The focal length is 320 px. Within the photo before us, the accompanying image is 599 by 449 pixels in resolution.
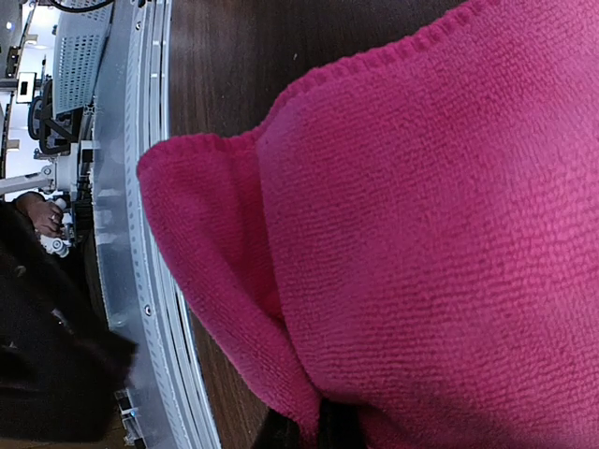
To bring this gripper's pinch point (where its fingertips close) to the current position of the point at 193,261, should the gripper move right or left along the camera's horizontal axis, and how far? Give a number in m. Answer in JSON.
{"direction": "left", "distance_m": 0.028}

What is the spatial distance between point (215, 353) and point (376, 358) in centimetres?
13.1

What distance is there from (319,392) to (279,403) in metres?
0.010

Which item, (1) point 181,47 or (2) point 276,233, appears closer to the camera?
(2) point 276,233

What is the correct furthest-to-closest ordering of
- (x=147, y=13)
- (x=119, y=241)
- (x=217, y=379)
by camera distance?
(x=119, y=241) > (x=147, y=13) > (x=217, y=379)

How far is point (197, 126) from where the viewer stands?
0.156 metres

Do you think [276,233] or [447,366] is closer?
[447,366]

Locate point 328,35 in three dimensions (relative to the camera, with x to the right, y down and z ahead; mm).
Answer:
(8, -58, 86)

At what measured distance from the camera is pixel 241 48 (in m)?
0.122

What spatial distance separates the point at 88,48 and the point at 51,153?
1.683m

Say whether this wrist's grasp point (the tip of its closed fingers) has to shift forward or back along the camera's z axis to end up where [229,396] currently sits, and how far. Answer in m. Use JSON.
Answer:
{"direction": "forward", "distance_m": 0.065}

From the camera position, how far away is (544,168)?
41 millimetres

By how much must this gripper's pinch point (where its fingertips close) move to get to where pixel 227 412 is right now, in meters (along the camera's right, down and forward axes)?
(-0.047, 0.059, 0.071)

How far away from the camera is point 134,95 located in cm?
25.8

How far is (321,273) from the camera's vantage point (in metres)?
0.068

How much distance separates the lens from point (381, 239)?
6.0 cm

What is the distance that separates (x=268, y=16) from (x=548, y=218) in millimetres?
118

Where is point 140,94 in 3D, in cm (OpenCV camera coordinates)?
(-14.6, -11.6, 24.3)

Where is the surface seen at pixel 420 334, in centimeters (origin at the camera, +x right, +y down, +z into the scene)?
(2.1, 2.0, 5.2)

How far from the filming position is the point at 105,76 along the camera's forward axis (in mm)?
441

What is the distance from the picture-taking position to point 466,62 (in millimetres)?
49

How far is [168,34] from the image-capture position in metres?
0.195

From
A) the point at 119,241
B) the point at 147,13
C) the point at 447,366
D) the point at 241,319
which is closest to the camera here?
the point at 447,366

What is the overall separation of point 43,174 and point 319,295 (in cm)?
101.4

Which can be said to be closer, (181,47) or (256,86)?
(256,86)

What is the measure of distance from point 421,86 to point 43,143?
2307 mm

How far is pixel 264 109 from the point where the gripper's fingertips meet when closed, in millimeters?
99
